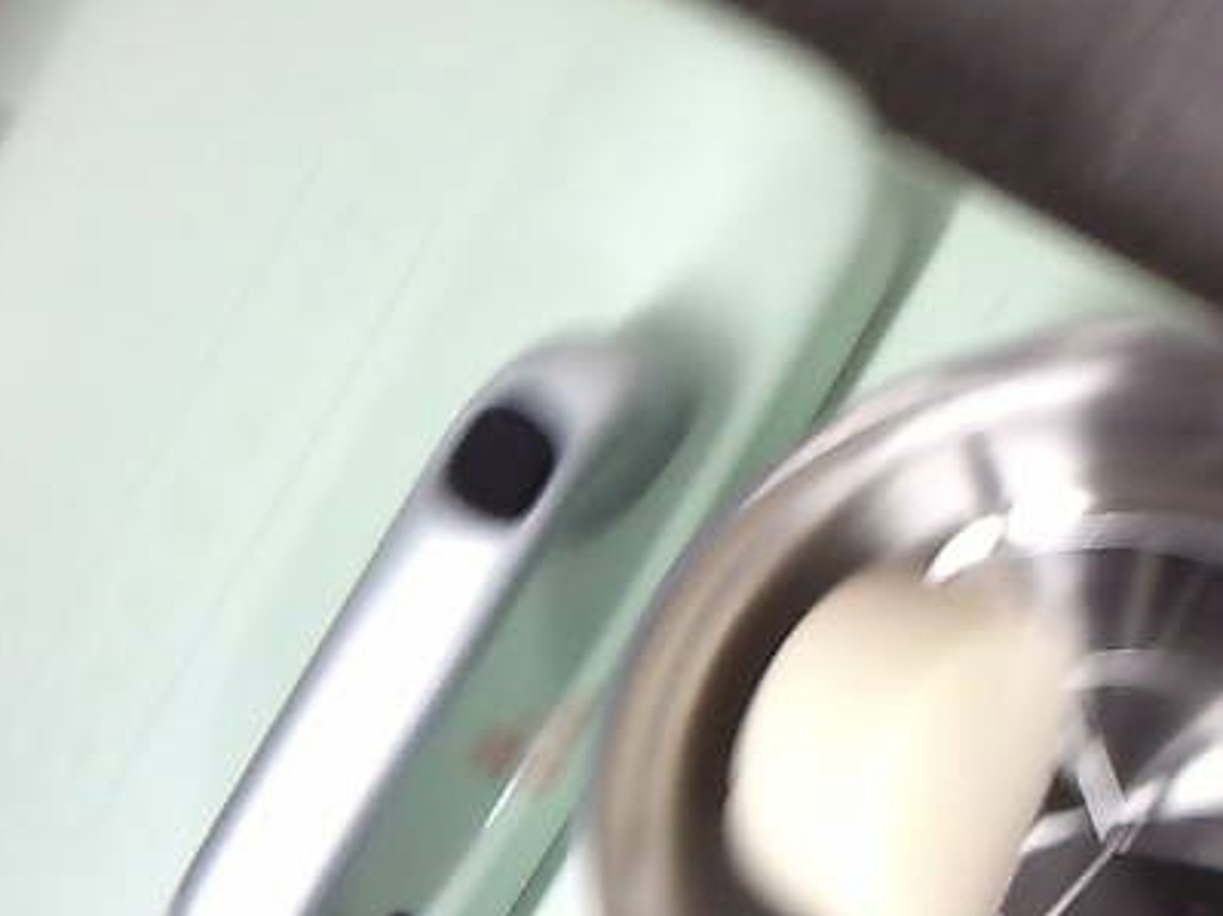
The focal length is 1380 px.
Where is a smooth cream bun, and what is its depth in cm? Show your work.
Position in the image: (893, 770)
Endpoints: (752, 701), (1034, 815)
Size in the image = sqrt((1034 - 752)^2 + (815 - 701)^2) = 304 px
Physical size: about 4.7 cm
Distance from the camera = focal length * physical size / size in the image = 1380 * 4.7 / 304 = 21.3 cm
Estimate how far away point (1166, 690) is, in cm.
23.3
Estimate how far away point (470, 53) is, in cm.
24.7
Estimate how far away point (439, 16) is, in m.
0.248
